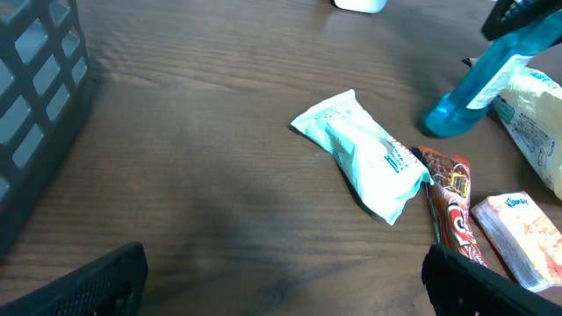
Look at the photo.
Is the bottle seen at column 461, row 109 or the snack bag seen at column 387, row 174 nearer my end effector? Answer in JSON.
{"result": "snack bag"}
